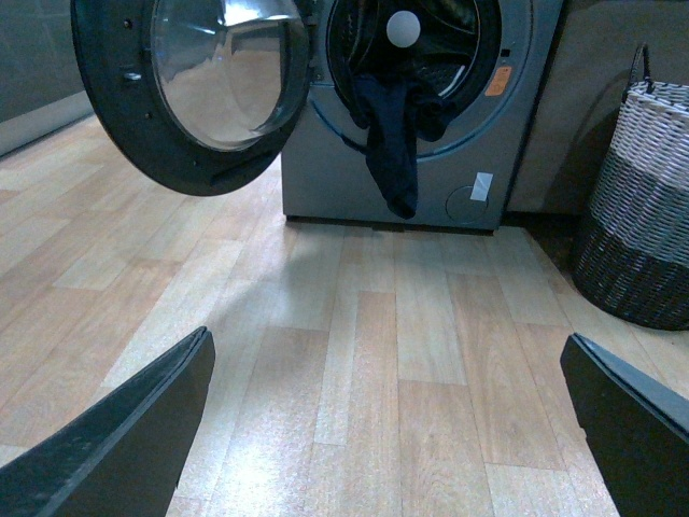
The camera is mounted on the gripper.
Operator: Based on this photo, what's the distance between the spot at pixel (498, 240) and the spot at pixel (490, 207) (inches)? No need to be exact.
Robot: That's roughly 4 in.
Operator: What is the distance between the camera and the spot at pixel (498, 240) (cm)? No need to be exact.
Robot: I'd say 120 cm.
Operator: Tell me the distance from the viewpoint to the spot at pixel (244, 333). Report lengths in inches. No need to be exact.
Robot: I'd say 34 in.
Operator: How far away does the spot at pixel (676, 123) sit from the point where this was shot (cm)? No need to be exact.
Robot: Roughly 78 cm from the viewpoint.
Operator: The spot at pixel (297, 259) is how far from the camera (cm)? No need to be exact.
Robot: Maybe 108 cm.
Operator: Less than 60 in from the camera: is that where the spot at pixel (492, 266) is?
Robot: yes
